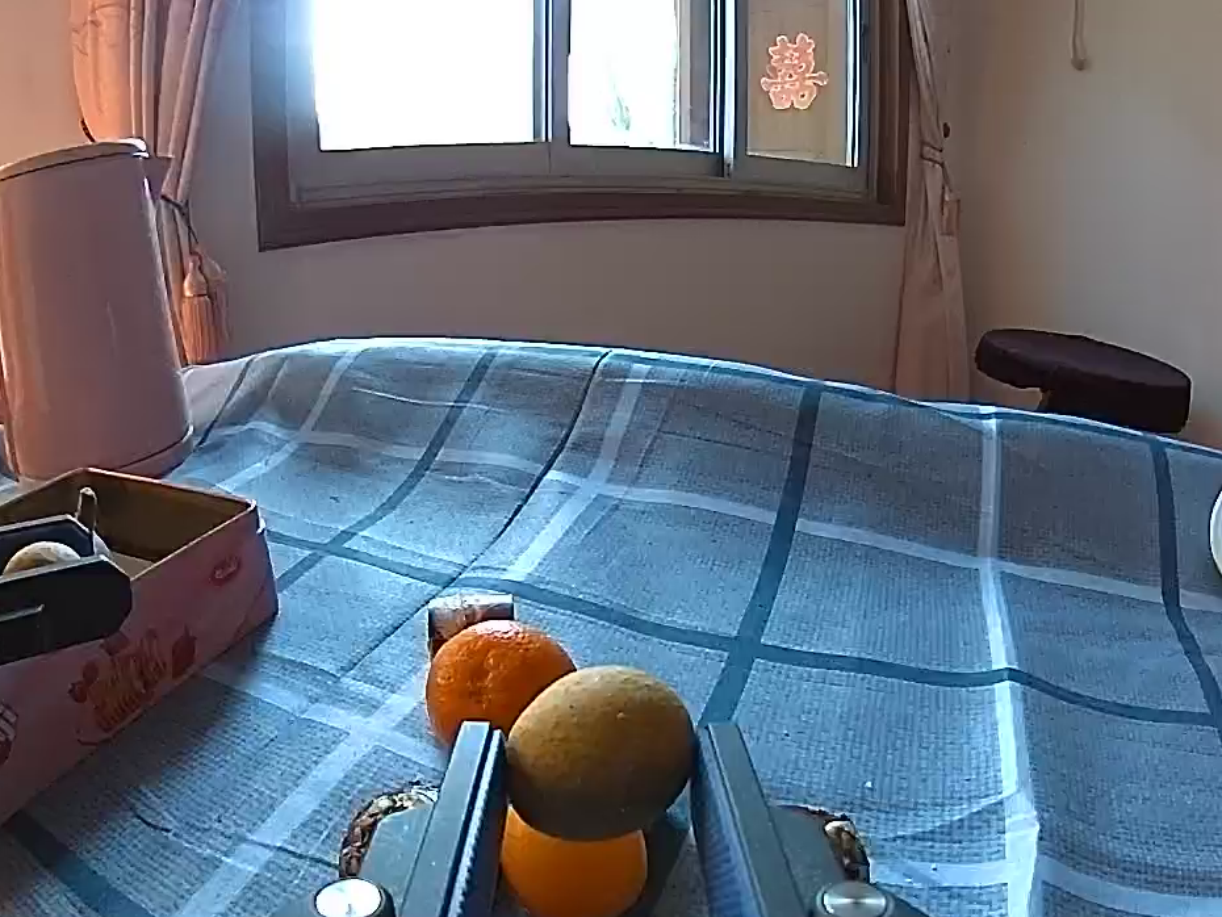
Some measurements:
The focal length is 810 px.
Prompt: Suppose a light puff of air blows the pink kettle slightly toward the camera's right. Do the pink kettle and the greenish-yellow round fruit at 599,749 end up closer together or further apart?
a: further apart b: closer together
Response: b: closer together

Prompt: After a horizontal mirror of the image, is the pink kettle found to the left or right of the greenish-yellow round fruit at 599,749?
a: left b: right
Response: b: right

